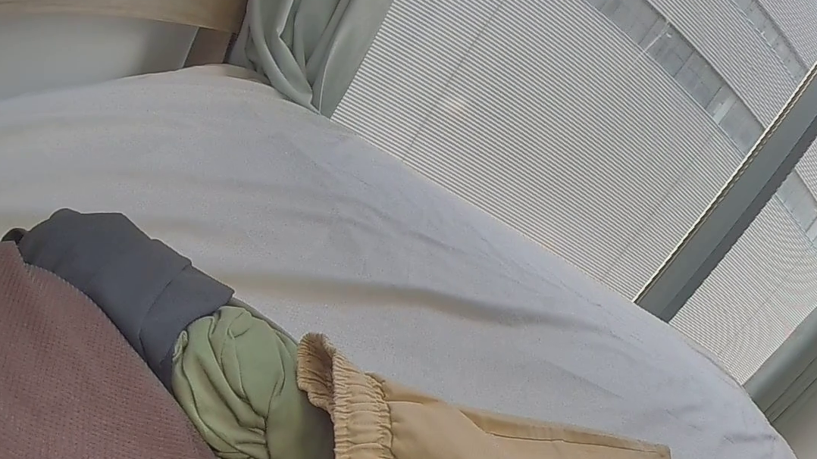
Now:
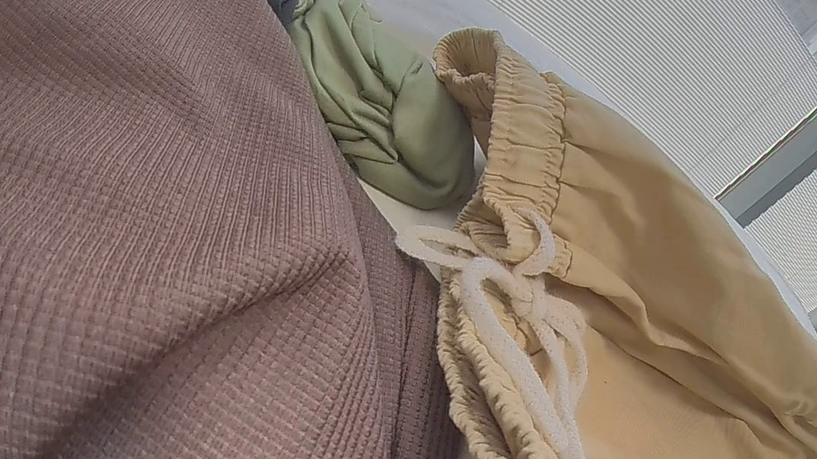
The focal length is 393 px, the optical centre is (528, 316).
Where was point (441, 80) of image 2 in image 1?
[303, 393]
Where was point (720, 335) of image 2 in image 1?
out of view
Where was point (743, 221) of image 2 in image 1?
[679, 304]
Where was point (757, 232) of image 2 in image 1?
[696, 304]
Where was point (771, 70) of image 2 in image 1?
[678, 152]
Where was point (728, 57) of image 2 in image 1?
[635, 150]
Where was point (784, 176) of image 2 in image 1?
[709, 249]
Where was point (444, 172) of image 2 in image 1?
out of view
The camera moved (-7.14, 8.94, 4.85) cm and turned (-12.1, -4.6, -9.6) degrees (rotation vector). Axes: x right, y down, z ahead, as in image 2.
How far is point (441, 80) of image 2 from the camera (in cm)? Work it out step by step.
Same point in image 1: (303, 393)
Lens distortion: too large to triangulate
Estimated depth ≈ 17.2 cm
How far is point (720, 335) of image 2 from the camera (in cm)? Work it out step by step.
Same point in image 1: out of view, so can't triangulate
Estimated depth ≈ 16.4 cm
